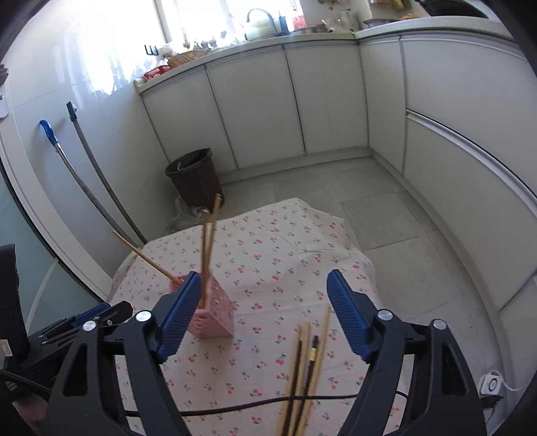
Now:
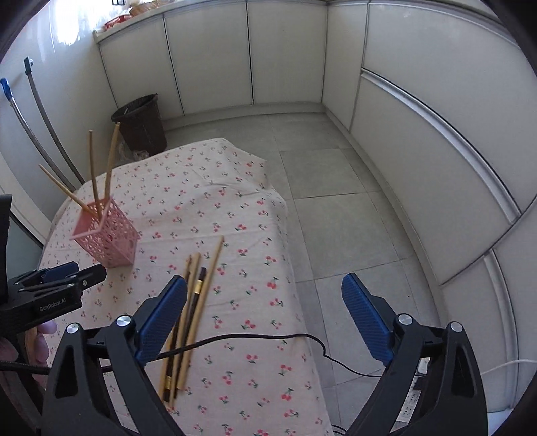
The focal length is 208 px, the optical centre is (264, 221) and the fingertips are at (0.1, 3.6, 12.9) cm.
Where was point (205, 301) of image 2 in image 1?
[321, 365]
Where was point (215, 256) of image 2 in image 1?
[325, 323]
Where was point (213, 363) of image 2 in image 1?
[330, 418]
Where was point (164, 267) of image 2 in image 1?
[271, 338]
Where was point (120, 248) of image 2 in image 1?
[222, 322]
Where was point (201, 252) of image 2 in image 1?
[309, 321]
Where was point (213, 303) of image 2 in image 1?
[329, 366]
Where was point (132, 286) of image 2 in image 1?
[235, 358]
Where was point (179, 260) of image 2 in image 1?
[287, 330]
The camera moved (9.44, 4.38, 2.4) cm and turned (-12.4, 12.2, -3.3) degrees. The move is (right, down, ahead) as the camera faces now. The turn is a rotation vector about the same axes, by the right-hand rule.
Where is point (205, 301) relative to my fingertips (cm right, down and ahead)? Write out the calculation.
Match in image 1: (321, 365)
Lens distortion: too large to triangulate
Estimated depth: about 26.0 cm
Right of the camera: about -8.0 cm
Down from the camera: about 10.8 cm
Offset = (right, down, depth) - fingertips = (-8.0, 10.8, 26.0) - (0.1, 3.6, 12.9) = (-8.1, 7.2, 13.1) cm
Between the fingers? no
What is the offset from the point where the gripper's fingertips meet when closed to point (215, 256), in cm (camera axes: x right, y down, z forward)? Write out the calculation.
Match in image 1: (325, 323)
Lens distortion: too large to triangulate
Estimated depth: about 29.9 cm
Right of the camera: about -7.3 cm
Down from the camera: about 5.2 cm
Offset = (right, down, depth) - fingertips = (-7.3, 5.2, 29.9) - (0.1, 3.6, 12.9) = (-7.4, 1.6, 17.0) cm
Between the fingers? no
